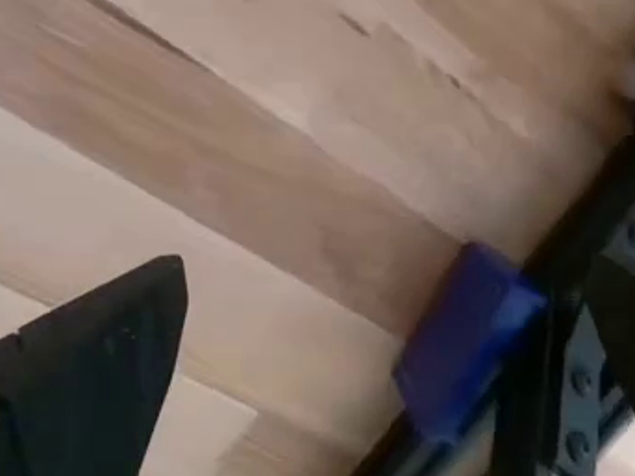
1. Checking: how far is the small blue block from my camera right now?
[1] 42.4 cm [2] 20.0 cm [3] 9.5 cm
2
2. What is the true length of the small blue block, not its size in pixels?
[1] 19.1 cm [2] 6.4 cm [3] 3.7 cm [4] 11.1 cm
2
